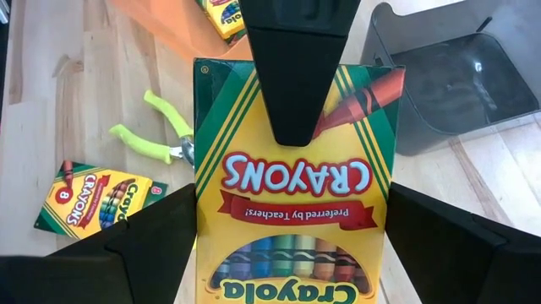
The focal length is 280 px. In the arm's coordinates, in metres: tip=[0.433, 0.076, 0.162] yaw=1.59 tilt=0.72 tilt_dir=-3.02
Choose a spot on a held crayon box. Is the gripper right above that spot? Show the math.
Held crayon box: pixel (254, 177)
Spot straight below the gripper: (295, 197)
Offset right in the image ≈ -0.014 m
Offset up in the image ≈ 0.002 m
Image right, in the arm's axes = (cos(yaw), sin(yaw)) = (cos(1.59), sin(1.59)) = (-0.019, 1.000)
Image up, in the arm's axes = (-sin(yaw), cos(yaw)) = (-1.000, -0.019)
Move = offset right · image right + offset up · image up = -0.014 · (-0.019, 1.000) + 0.002 · (-1.000, -0.019) = (-0.002, -0.014) m
Target = tip + move = (0.433, 0.076) + (-0.002, -0.014) = (0.431, 0.062) m
Length of the move = √((-0.002)² + (-0.014)²) = 0.014 m
Lined up (within 0.02 m)? 0.014 < 0.02, so yes
